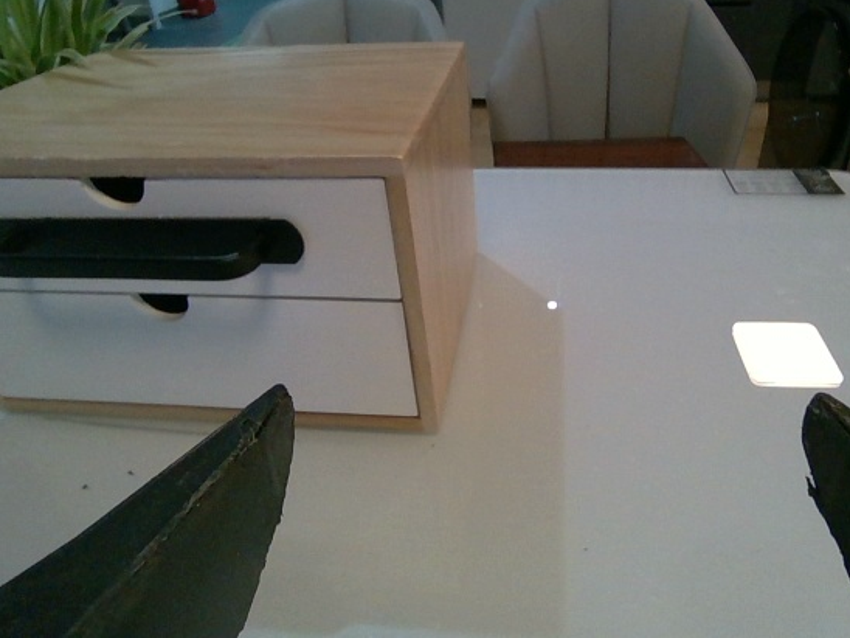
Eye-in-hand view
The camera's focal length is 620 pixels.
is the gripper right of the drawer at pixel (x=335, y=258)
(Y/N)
Y
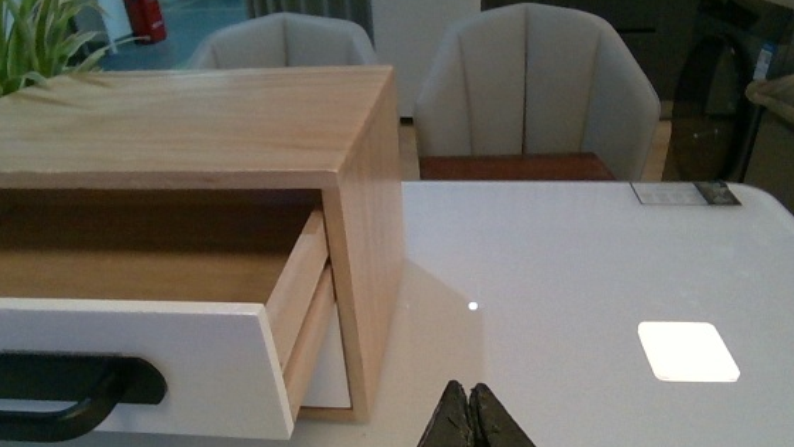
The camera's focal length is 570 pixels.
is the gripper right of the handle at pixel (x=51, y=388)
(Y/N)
Y
